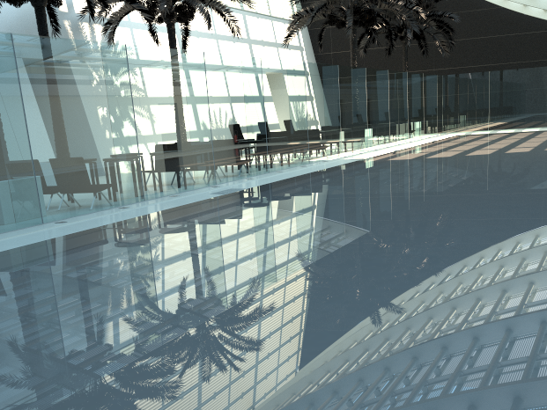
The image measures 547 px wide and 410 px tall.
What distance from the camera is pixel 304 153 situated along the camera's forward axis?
21.8m

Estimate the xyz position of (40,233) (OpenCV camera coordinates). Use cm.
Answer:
(-324, 41, 1094)

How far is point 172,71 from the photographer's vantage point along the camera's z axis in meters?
15.5

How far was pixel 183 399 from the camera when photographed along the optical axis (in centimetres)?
381

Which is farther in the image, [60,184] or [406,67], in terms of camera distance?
[406,67]

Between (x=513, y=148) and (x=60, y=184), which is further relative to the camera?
(x=513, y=148)

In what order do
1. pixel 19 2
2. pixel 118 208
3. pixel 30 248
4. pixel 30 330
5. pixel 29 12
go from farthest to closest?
1. pixel 29 12
2. pixel 19 2
3. pixel 118 208
4. pixel 30 248
5. pixel 30 330

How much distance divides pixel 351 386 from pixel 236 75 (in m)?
14.8

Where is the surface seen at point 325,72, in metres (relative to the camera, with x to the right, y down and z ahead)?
(1.50, -3.69, 23.44)

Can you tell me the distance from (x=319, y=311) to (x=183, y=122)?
10.9 meters

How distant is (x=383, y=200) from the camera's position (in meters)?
12.3

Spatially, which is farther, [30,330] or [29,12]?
[29,12]

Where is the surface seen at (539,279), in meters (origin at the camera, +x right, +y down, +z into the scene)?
(2.08, 0.57, 6.00)

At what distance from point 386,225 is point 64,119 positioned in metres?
5.69

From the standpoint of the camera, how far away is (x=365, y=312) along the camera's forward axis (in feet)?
17.5

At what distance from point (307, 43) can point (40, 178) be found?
31.4 m

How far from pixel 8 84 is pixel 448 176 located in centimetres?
842

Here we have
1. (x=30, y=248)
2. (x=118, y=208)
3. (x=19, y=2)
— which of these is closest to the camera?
(x=30, y=248)

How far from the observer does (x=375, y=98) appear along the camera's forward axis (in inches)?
1109

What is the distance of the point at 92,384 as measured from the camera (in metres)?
4.18

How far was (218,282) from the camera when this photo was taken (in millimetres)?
6743

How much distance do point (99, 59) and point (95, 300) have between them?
7811 millimetres

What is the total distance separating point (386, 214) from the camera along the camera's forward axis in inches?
416
